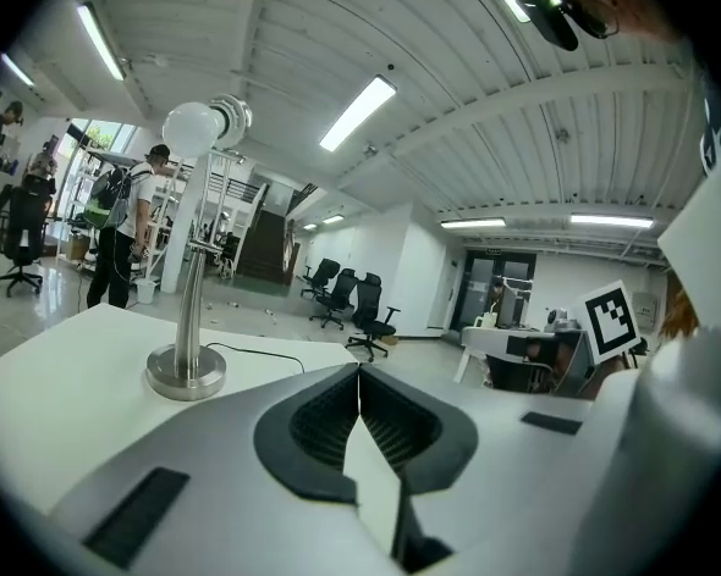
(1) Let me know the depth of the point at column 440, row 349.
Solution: 3.76 metres.
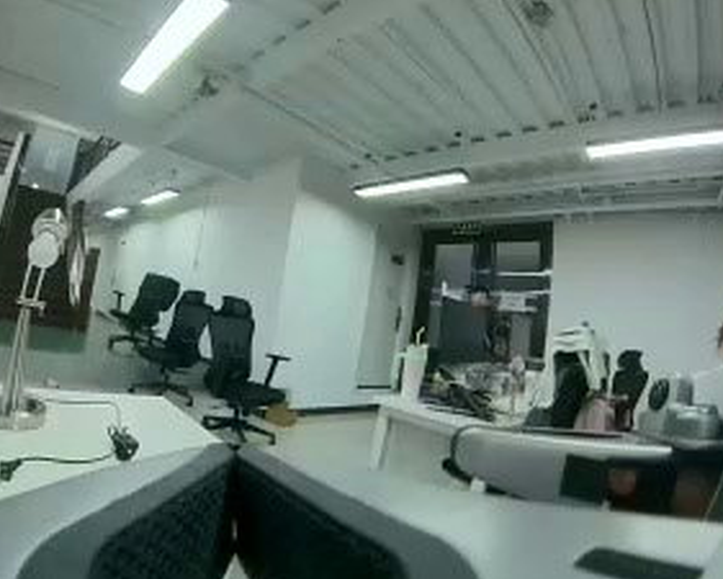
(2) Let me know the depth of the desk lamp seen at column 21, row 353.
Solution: 0.55 metres.
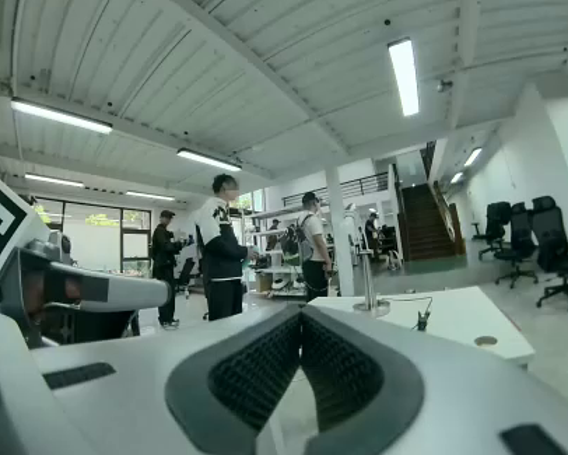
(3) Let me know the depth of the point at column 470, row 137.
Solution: 3.27 metres.
